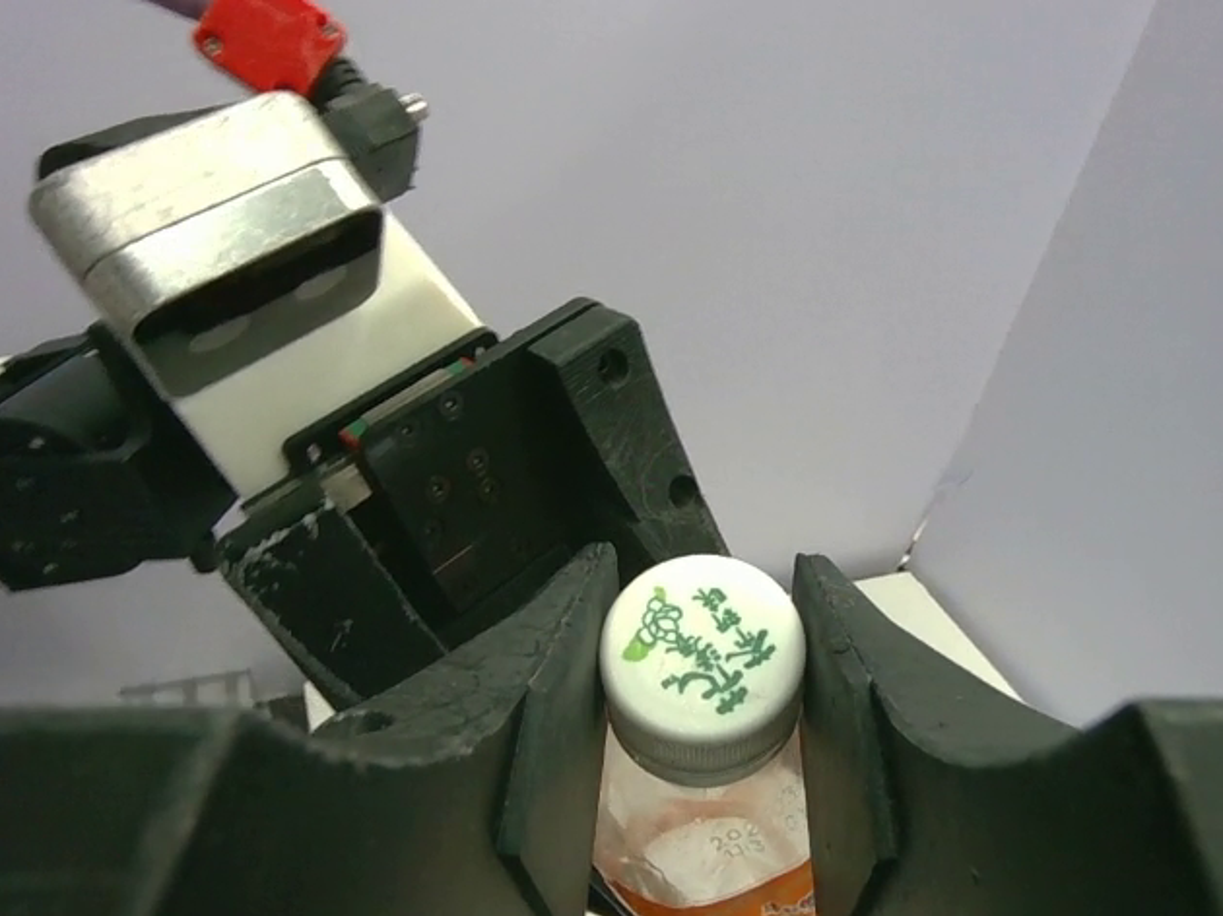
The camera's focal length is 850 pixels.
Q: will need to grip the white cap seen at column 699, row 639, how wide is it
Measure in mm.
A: 27
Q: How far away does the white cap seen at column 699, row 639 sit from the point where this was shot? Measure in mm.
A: 117
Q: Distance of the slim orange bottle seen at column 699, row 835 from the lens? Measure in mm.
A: 130
